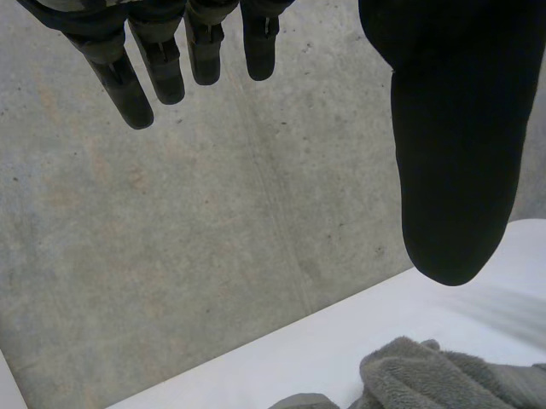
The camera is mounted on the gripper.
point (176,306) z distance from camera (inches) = 27
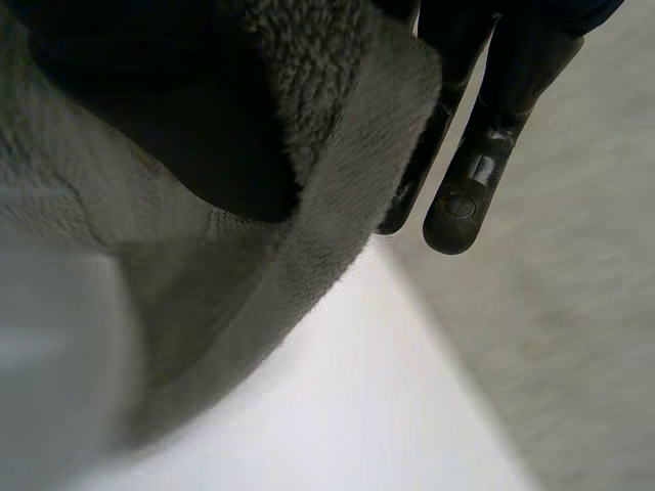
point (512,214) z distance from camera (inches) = 23
